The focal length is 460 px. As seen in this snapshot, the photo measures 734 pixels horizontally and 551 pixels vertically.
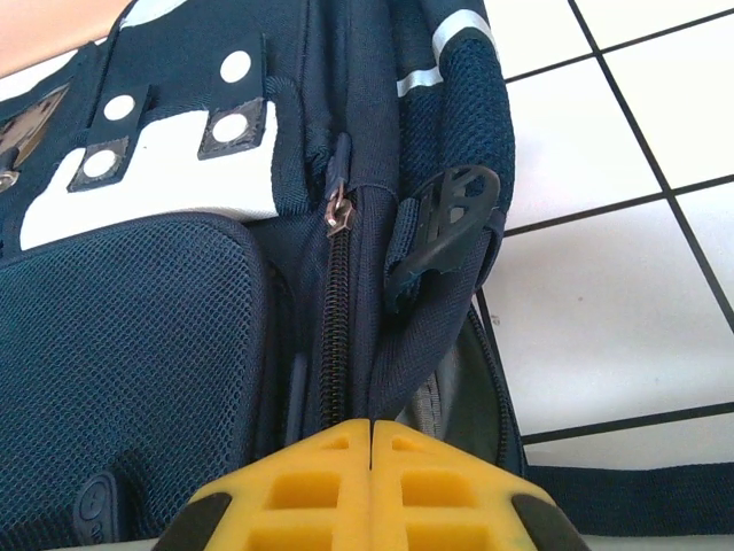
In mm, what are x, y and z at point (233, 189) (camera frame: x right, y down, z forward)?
(-46, -31, 159)

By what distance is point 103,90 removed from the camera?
0.726ft

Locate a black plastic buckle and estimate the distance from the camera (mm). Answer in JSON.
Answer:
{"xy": [447, 219], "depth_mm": 114}

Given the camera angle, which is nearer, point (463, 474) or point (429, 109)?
point (463, 474)

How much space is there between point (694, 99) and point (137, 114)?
0.905ft

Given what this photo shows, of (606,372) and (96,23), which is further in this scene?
(96,23)

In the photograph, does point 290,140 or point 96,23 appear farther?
point 96,23

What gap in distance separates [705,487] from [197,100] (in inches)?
9.93

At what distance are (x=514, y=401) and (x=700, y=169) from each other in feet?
0.48

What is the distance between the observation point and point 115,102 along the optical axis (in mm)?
209

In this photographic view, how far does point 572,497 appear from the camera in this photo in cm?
18.0

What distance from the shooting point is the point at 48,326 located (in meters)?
0.14

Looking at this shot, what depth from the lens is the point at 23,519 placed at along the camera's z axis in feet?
0.39

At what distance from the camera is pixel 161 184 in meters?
0.17

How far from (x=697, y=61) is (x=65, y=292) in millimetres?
317

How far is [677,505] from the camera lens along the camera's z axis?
0.17 metres

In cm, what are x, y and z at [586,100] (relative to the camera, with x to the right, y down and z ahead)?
(12.4, -10.0, 25.2)

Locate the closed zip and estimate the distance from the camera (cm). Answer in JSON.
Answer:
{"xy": [335, 333], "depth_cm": 11.4}

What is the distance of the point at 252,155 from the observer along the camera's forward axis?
6.41 inches
